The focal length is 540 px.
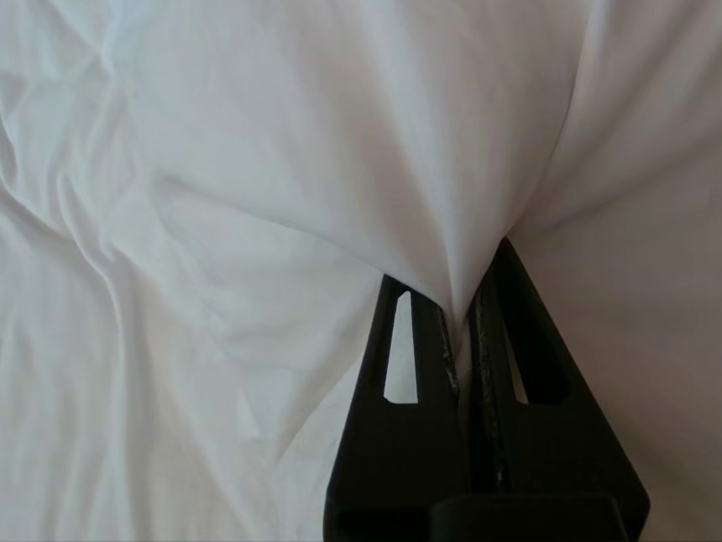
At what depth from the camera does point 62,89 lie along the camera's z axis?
394mm

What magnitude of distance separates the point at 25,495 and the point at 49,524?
26 mm

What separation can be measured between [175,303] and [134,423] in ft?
0.26

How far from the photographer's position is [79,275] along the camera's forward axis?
37.7 cm

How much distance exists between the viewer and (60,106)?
0.39 metres

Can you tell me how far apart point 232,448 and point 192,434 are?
0.03m

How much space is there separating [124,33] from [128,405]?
0.818 ft

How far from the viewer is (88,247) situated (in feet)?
1.24

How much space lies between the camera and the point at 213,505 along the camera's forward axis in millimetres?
334

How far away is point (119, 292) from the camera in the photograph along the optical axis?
1.206ft

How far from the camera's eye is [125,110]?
378 mm

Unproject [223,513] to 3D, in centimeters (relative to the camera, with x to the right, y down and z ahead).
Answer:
(-8.1, 14.4, 33.2)

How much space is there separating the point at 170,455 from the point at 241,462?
0.05 metres

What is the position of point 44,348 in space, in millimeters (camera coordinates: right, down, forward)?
(-209, 51, 380)

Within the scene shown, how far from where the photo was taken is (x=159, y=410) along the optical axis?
0.35 metres

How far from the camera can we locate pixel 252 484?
0.33 metres

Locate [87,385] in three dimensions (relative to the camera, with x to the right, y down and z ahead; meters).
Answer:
(-0.176, 0.074, 0.368)

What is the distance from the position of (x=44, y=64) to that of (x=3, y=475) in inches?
11.13
